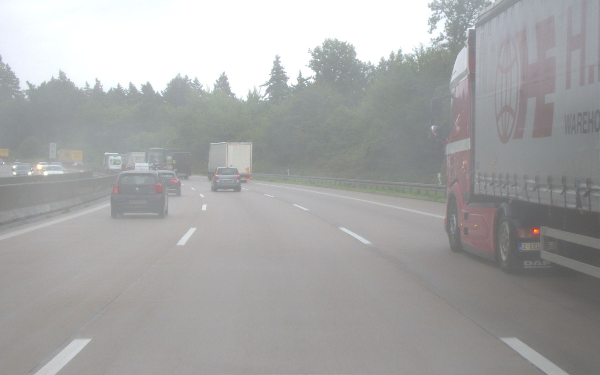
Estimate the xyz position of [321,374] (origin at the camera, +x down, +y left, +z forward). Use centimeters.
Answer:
(140, -17, 791)

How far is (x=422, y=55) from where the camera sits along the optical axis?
75294 mm

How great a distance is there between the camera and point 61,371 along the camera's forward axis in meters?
8.04

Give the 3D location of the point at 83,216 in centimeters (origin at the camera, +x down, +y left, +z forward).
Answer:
(99, 657, 3277)

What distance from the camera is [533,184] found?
1420 cm

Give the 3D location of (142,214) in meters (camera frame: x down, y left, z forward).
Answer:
(0.88, 4.46, 30.59)

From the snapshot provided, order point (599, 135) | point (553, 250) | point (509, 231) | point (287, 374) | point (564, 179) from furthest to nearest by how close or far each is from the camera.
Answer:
1. point (509, 231)
2. point (553, 250)
3. point (564, 179)
4. point (599, 135)
5. point (287, 374)

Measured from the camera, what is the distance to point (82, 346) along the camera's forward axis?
29.9ft

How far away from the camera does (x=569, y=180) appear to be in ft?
40.8

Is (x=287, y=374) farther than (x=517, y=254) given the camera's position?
No

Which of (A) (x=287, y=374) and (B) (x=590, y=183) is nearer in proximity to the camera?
(A) (x=287, y=374)

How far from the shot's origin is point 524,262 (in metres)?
14.2

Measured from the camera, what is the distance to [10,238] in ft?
75.0

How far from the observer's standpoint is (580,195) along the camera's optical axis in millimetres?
11793

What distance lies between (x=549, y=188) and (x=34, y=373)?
805cm

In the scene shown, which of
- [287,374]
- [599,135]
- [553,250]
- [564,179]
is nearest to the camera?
[287,374]

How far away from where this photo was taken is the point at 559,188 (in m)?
12.7

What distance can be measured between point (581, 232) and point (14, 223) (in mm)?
17736

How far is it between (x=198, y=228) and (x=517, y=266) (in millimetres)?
12988

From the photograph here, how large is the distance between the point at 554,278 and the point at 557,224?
0.71m

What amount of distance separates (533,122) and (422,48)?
62.7 meters

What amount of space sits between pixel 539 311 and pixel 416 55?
64.9m

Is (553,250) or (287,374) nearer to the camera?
(287,374)
